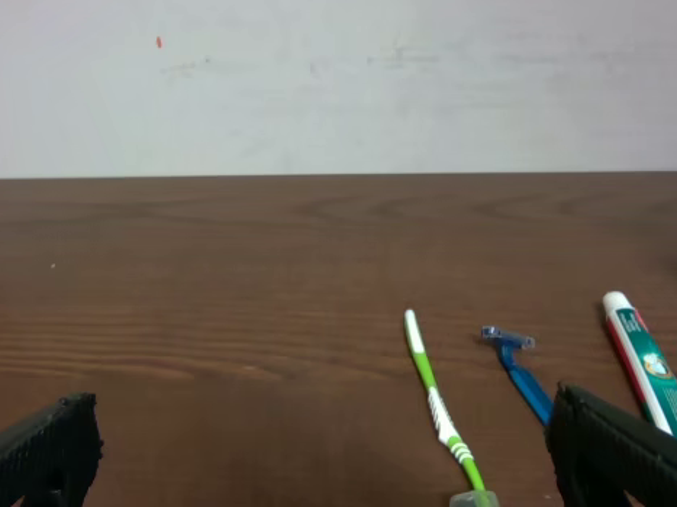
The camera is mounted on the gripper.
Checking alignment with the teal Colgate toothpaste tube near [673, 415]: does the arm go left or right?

right

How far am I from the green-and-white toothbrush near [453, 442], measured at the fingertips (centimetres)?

20.3

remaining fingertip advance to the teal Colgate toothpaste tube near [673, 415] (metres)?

0.129

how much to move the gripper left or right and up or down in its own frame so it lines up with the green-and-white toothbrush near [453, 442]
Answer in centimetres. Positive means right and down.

8.0, 14.4

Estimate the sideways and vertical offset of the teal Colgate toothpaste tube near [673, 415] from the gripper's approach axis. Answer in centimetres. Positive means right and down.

20.9, 13.4

